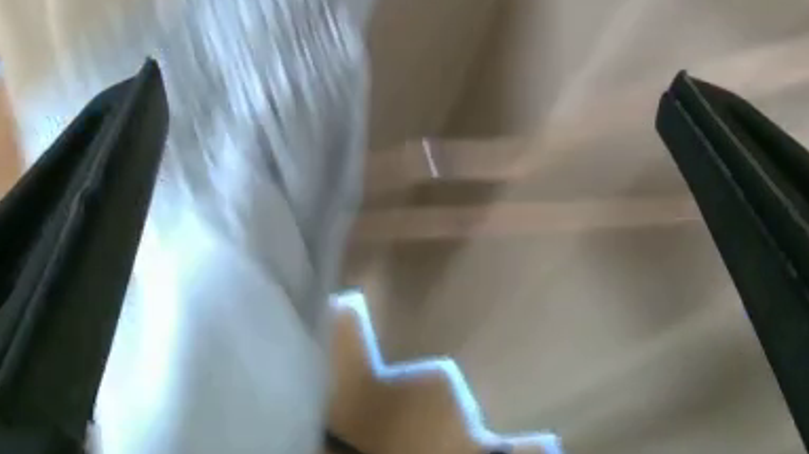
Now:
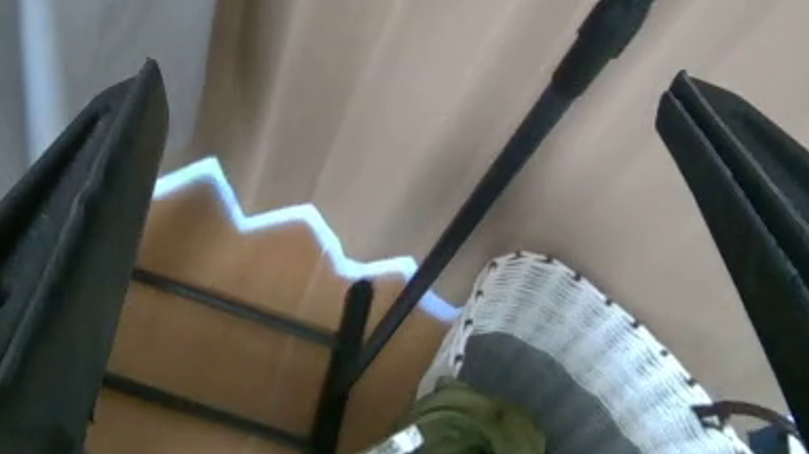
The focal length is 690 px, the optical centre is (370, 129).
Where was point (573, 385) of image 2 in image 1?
out of view
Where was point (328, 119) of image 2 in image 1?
[486, 294]
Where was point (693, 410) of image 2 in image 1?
out of view
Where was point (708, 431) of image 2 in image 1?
out of view
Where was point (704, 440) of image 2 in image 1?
out of view
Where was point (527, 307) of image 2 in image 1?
out of view
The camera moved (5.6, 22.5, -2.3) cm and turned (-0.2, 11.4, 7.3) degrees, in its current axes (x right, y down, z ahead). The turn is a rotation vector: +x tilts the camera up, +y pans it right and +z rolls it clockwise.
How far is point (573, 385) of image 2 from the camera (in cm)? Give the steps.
Match in image 1: out of view, so can't triangulate
Estimated depth ≈ 84.9 cm
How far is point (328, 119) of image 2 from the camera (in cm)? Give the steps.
Match in image 1: (486, 294)
Lens distortion: small
With the camera's turn undone = (486, 294) rotated by (0.2, -11.4, -7.3) degrees = (367, 282)
Parallax in y = 282 − 119 = 163 px
Pixels from centre = 282 − 129 = 153 px
Depth = (focal length × move down − pixels from centre × move ahead) ÷ parallax = (690 × 22.5 − 153 × (-2.3)) ÷ 163 = (15525 − (-351.9)) ÷ 163 = 15876.9 ÷ 163 = 97.4 cm
